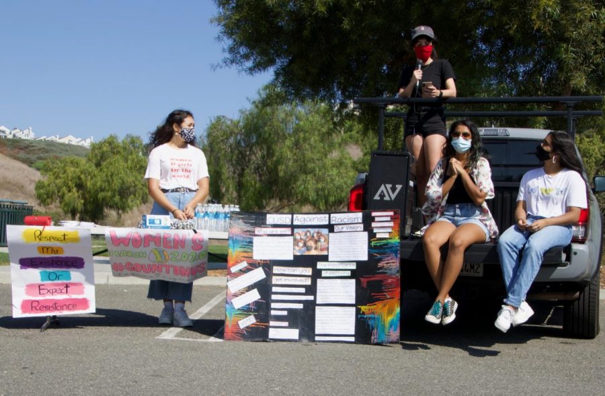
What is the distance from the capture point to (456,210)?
618 centimetres

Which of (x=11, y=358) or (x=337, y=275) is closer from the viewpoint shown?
(x=11, y=358)

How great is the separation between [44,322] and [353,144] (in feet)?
126

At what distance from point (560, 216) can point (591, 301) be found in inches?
36.0

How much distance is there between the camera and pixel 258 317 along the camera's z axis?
5.99m

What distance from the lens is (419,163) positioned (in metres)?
6.82

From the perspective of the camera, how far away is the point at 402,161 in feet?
20.2

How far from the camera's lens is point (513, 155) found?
7473 mm

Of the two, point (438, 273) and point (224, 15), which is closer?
point (438, 273)

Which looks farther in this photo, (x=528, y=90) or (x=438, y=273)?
(x=528, y=90)

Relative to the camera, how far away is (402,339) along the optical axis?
6355mm

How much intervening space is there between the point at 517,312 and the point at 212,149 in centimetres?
3540

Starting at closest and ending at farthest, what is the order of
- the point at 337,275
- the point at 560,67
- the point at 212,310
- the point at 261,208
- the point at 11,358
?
the point at 11,358, the point at 337,275, the point at 212,310, the point at 560,67, the point at 261,208

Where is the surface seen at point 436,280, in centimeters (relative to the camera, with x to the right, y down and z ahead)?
(105, 65, 586)

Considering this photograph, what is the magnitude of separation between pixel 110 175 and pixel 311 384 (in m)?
46.7

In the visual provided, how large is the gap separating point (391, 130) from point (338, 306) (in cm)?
1054

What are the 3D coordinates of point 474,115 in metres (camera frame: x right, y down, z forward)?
(1.76, -0.85, 7.64)

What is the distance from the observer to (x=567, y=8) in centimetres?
1209

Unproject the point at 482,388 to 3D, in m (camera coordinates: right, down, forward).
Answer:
(1.09, 1.15, 4.50)

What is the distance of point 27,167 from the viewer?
245ft

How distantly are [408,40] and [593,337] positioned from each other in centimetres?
745

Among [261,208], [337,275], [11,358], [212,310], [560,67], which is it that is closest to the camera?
[11,358]

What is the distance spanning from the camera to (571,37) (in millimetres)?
12117
